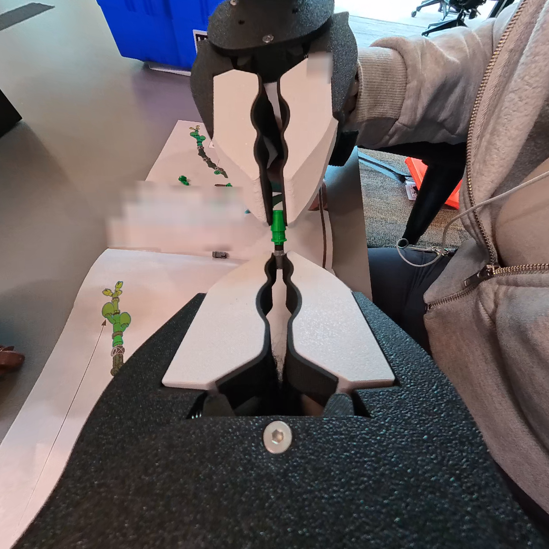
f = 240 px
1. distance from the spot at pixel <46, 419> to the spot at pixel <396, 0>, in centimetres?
In the real scene, the spot at pixel <46, 419> and the spot at pixel <396, 0> are separated by 528.3 cm, point to point.
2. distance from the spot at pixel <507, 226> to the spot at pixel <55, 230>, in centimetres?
In the real scene, the spot at pixel <507, 226> and the spot at pixel <55, 230> are separated by 34.8 cm, point to point.
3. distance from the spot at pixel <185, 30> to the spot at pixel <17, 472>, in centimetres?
In the real scene, the spot at pixel <185, 30> and the spot at pixel <17, 472> are separated by 44.3 cm, point to point.
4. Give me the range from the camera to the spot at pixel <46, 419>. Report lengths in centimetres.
Looking through the camera, the spot at pixel <46, 419> is about 13.1 cm away.
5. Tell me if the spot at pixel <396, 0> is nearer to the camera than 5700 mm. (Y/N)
Y
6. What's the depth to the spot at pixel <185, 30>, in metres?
The camera is separated from the spot at pixel <185, 30> by 0.302 m.
